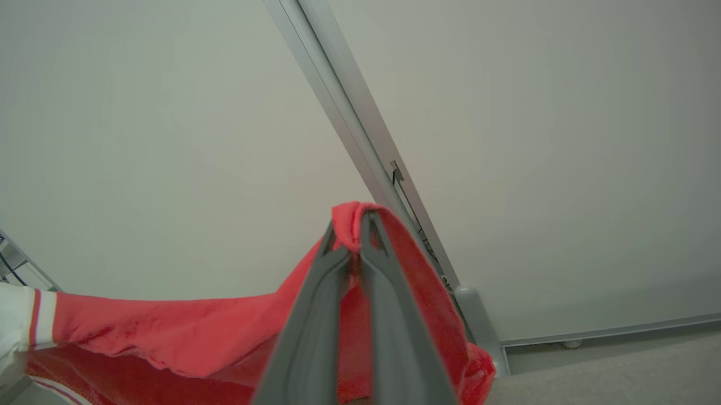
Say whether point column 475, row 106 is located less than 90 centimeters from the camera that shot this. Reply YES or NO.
YES
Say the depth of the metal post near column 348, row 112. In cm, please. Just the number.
38.0
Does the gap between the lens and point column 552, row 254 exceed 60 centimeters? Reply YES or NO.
NO
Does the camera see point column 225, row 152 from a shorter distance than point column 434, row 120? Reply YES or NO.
NO
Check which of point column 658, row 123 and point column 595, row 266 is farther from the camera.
point column 595, row 266
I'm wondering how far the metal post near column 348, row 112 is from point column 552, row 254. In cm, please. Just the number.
37.3
